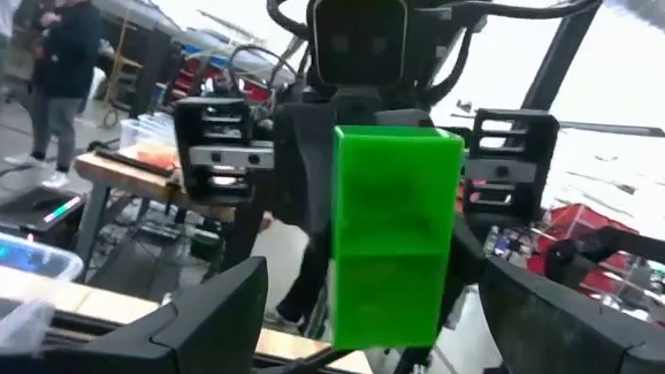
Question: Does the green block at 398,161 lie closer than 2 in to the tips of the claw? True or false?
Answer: True.

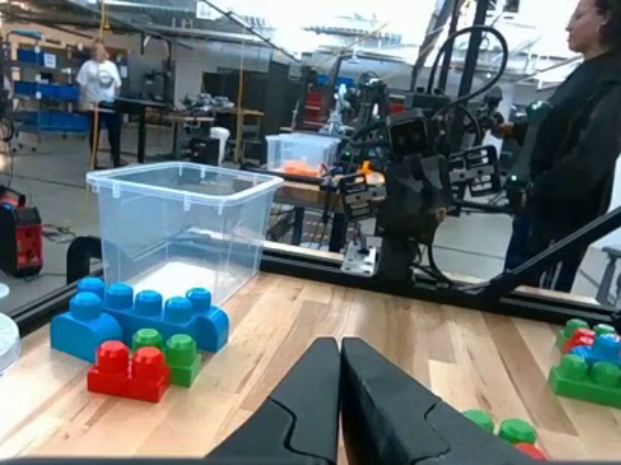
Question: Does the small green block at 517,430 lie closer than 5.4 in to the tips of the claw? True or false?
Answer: False.

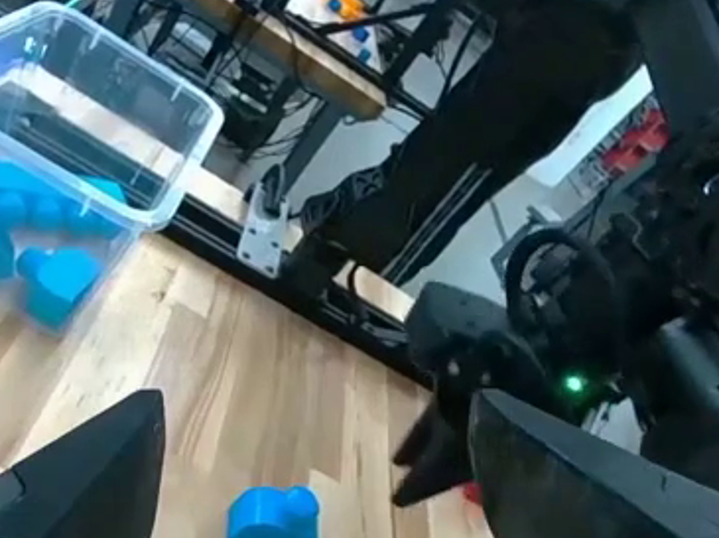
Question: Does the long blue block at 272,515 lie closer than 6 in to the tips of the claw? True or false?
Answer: False.

